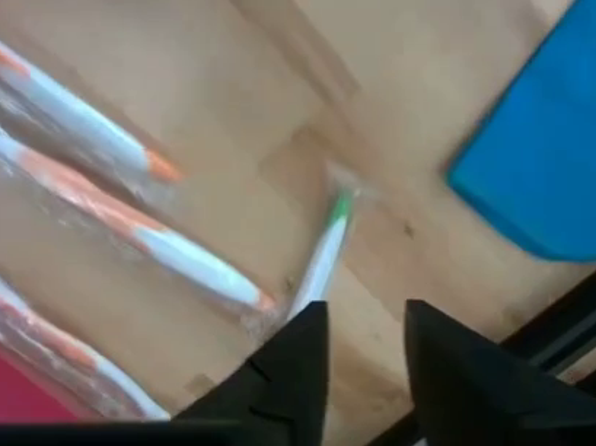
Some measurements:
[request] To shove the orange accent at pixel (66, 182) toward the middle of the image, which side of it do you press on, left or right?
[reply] left
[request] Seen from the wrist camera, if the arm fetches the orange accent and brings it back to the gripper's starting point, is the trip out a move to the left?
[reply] yes
